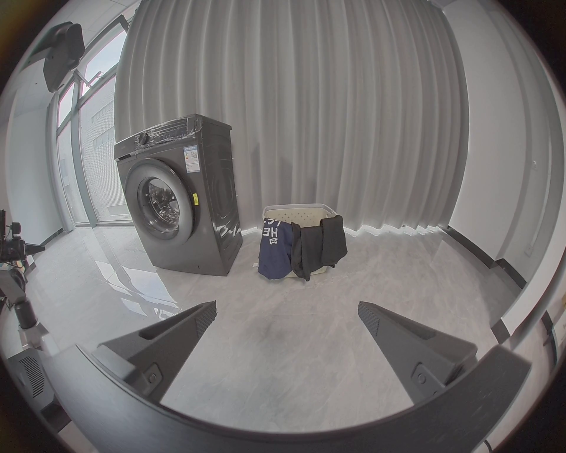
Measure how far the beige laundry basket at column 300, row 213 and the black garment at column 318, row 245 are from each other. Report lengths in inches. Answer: 11.2 in.
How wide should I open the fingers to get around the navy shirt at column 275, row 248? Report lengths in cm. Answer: 14.1 cm.
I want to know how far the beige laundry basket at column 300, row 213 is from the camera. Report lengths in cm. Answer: 93.8 cm.
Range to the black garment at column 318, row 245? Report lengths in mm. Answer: 718 mm.
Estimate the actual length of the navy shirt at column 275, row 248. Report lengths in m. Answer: 0.280 m.
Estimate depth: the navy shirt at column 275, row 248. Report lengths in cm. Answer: 66.9 cm.
